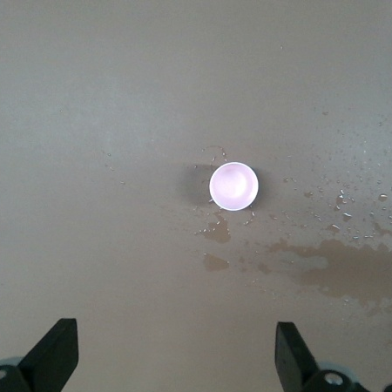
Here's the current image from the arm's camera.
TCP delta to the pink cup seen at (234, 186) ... 0.068 m to the right, 0.072 m up, 0.406 m forward.
